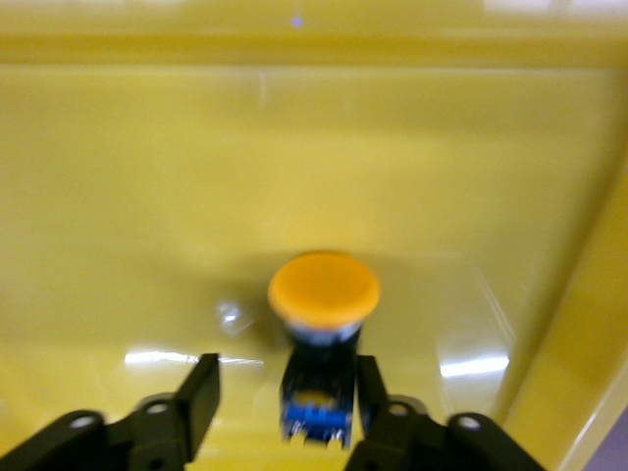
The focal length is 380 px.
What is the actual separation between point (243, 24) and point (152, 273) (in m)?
0.106

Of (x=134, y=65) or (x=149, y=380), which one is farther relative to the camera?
(x=149, y=380)

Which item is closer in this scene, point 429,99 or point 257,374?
point 429,99

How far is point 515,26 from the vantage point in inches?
4.42

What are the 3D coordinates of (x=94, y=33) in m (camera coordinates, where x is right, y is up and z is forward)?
(-0.068, 0.062, 0.114)

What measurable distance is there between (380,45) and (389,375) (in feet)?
0.508

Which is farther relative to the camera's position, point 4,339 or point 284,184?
point 4,339

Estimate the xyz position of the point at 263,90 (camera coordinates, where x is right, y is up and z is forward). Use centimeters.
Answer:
(-1.8, 4.8, 12.5)

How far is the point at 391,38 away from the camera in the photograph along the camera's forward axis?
0.115 metres

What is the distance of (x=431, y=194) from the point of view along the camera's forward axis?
0.144 metres

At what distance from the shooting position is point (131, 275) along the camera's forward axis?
164 millimetres

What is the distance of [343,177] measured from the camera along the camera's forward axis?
0.141m

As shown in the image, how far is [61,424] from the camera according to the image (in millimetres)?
105

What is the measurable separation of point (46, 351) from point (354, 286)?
16.0 centimetres

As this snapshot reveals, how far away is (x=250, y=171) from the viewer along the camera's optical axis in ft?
0.459

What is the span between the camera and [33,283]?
0.544ft

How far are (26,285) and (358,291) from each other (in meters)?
0.146
